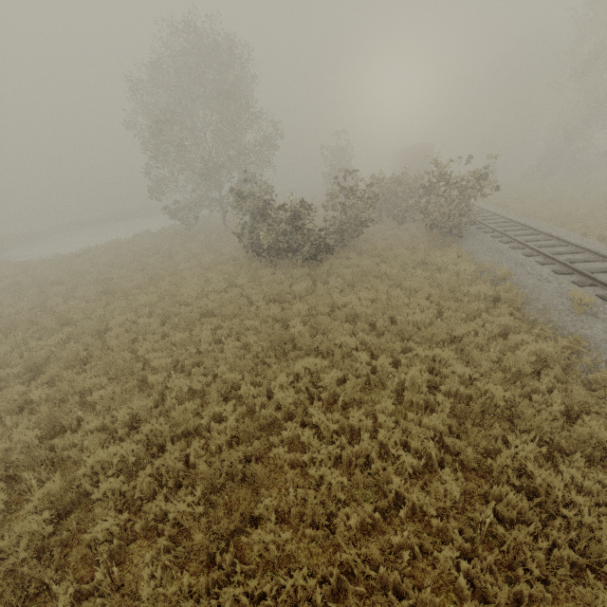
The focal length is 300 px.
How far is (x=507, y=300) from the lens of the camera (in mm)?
9195

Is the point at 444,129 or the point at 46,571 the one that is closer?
the point at 46,571

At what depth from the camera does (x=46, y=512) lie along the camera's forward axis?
4.55 m

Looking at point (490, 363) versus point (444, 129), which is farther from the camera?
point (444, 129)

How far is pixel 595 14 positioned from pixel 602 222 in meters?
22.1

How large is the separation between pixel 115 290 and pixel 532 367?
16654mm

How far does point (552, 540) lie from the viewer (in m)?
3.83

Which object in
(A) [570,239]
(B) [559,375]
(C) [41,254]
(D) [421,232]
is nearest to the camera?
(B) [559,375]

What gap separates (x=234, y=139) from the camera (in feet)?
73.7

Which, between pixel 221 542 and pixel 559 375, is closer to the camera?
pixel 221 542

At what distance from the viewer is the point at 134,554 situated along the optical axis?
4.48m

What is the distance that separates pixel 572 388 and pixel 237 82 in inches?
1045

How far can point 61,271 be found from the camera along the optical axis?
19.9 m

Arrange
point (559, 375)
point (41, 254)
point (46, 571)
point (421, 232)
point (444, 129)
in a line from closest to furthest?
1. point (46, 571)
2. point (559, 375)
3. point (421, 232)
4. point (41, 254)
5. point (444, 129)

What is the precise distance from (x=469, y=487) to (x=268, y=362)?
5.05m

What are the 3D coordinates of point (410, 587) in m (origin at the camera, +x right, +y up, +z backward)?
(1.24, -3.30, -3.53)

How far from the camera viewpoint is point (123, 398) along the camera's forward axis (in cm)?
705

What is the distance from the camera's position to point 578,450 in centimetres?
493

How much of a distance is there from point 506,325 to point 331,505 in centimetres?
696

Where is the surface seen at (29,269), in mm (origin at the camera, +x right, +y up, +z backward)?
(-18848, 2319, -20906)

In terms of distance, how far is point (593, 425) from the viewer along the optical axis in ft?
16.9

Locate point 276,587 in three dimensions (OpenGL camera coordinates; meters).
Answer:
(-0.33, -3.45, -3.69)
